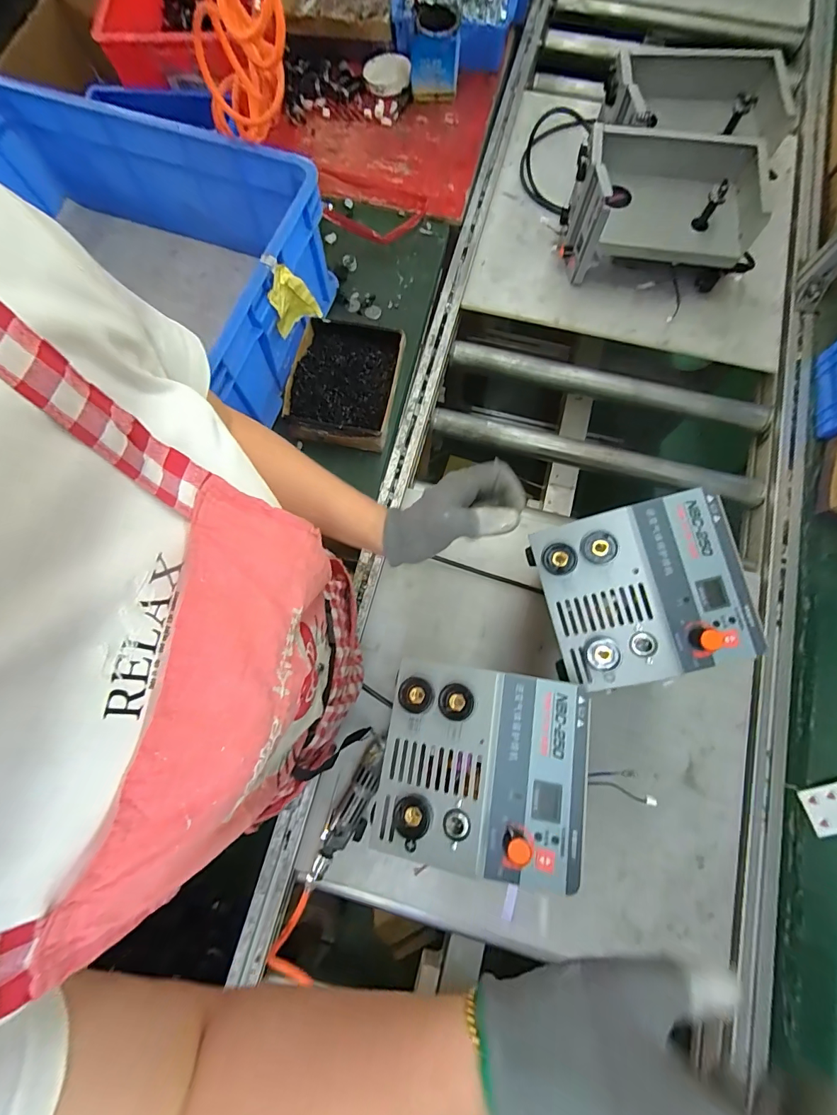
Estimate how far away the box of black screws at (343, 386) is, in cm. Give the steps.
Opposite edges: (355, 322), (330, 444)
True size parallel to the image plane: about 21.5 cm
Apparent size = sqrt((355 - 330)^2 + (444 - 322)^2) = 125 px
Focal length: about 420 px
Depth = focal length * true size / apparent size = 420 * 21.5 / 125 = 72.2 cm
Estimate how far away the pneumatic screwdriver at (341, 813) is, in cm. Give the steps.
Opposite edges: (385, 737), (306, 891)
True size parallel to the image plane: about 23.9 cm
Apparent size = sqrt((385 - 306)^2 + (891 - 737)^2) = 173 px
Depth = focal length * true size / apparent size = 420 * 23.9 / 173 = 58.0 cm
